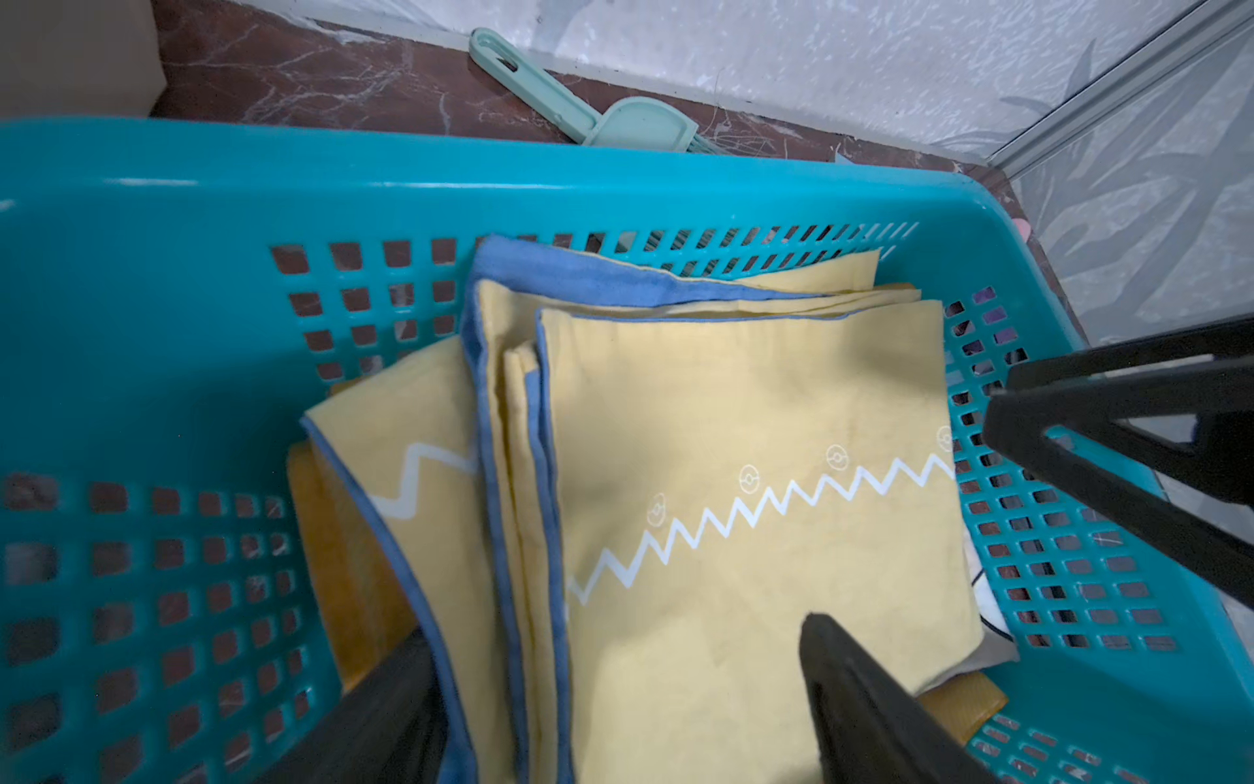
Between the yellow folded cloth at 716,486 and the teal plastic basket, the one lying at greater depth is the yellow folded cloth.
